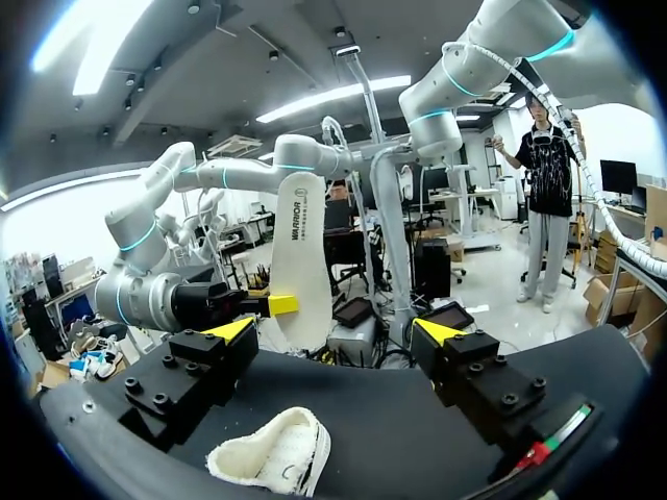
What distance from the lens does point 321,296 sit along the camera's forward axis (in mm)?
289

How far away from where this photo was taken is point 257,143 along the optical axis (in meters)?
4.75

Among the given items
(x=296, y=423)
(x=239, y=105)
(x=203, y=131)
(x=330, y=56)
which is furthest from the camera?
(x=203, y=131)

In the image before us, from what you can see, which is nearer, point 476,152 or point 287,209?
point 287,209

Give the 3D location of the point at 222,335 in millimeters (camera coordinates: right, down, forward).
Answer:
(-50, 41, 83)

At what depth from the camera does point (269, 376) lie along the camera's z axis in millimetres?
354

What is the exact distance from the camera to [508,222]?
145.59 inches

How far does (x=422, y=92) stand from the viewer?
0.38 meters

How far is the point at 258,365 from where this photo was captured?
1.276 ft

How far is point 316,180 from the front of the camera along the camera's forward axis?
11.72 inches

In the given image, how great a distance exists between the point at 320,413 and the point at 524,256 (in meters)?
3.11

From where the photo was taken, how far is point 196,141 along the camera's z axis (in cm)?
419.0

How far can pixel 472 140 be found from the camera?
183.69 inches

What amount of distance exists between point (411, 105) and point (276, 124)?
525.9 centimetres

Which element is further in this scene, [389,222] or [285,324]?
[389,222]

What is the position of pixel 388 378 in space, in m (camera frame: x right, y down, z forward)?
(0.088, 0.225, 0.312)

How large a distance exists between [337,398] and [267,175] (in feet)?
1.81

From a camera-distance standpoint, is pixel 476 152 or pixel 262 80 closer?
pixel 262 80

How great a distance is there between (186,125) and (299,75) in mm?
2740

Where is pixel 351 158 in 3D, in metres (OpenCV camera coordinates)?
(0.070, -0.374, 0.911)

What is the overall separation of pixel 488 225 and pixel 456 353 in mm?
4818

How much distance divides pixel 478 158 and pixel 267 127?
5.56 meters

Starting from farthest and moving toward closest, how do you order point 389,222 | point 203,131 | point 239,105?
point 203,131 > point 239,105 > point 389,222
